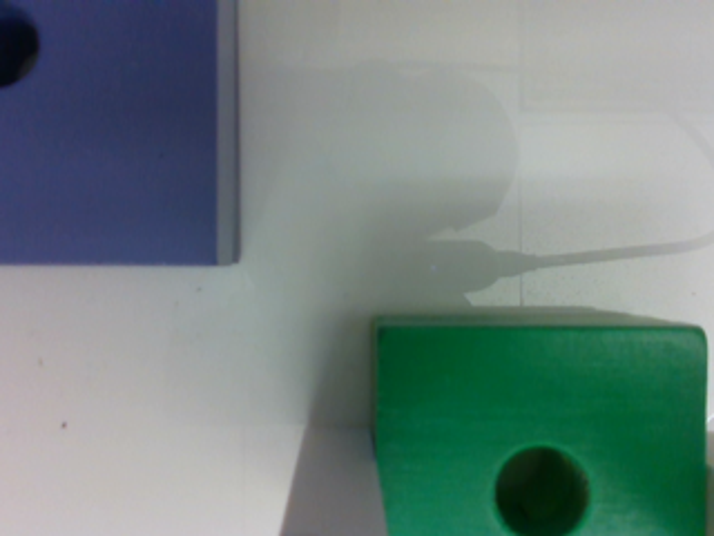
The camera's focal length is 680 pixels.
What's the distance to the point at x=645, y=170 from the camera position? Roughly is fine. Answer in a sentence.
Its depth is about 155 millimeters.

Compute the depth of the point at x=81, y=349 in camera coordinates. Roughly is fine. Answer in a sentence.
It's roughly 153 millimeters from the lens.

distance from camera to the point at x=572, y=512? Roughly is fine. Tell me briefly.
Looks like 126 millimeters.

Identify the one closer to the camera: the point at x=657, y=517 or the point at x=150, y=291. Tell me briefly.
Closer: the point at x=657, y=517

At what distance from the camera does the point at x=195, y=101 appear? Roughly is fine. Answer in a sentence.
I'd estimate 124 millimeters.

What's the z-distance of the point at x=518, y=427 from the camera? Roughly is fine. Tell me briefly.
Around 121 millimeters.

